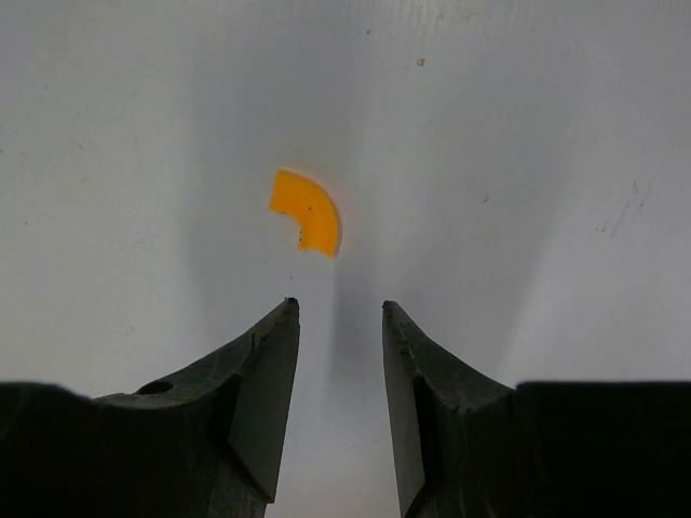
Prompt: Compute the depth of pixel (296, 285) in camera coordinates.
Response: 20.6 centimetres

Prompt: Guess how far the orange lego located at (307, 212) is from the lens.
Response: 18.2 centimetres

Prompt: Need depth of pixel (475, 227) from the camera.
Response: 19.1 centimetres

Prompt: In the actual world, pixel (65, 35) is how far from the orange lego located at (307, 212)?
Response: 11.1 centimetres

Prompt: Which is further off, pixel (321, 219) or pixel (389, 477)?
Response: Pixel (389, 477)

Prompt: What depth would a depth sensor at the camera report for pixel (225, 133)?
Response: 17.3 centimetres

